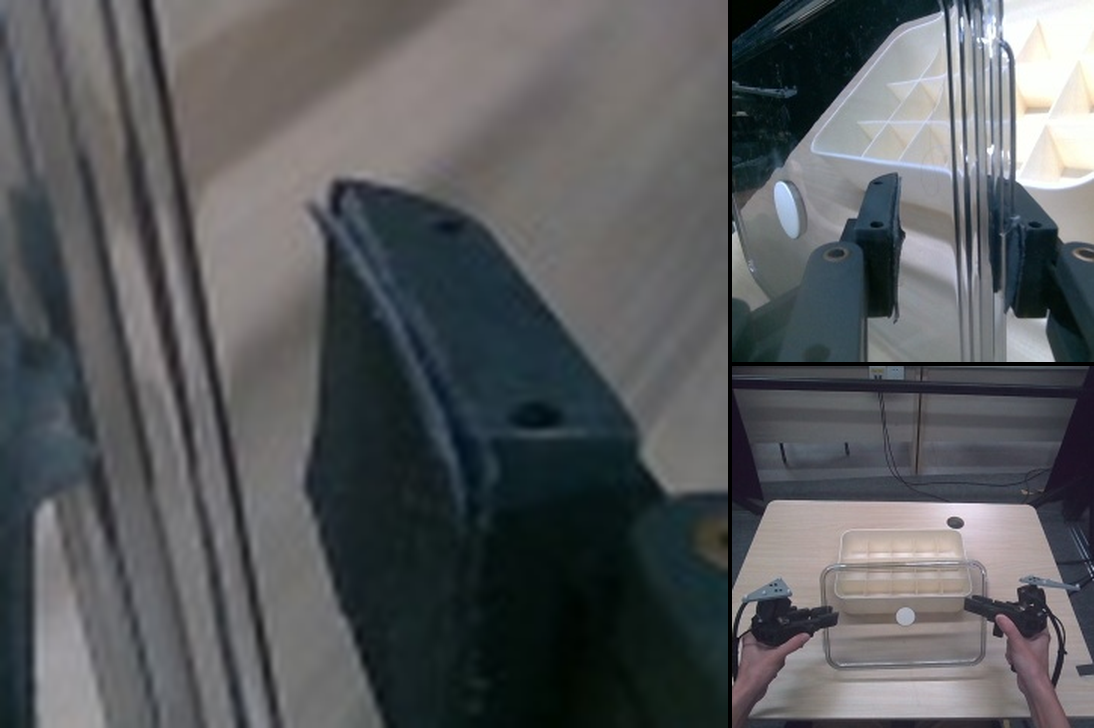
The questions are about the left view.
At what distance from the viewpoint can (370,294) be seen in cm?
9.6

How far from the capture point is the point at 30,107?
78 millimetres

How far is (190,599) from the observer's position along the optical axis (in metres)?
0.091

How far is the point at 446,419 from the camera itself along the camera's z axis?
0.084 metres

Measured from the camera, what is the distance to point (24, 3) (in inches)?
2.96

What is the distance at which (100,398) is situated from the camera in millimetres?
85

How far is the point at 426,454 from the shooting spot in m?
0.085

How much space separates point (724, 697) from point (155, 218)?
0.122ft

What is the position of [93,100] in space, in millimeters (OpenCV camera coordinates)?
(-14, -14, 78)

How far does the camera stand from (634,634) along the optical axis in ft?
0.248

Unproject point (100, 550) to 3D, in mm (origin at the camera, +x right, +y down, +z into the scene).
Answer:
(-16, 11, 89)

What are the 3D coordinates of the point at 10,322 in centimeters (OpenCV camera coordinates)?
(-2.0, -0.2, 8.5)

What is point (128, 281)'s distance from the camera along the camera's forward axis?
0.084m
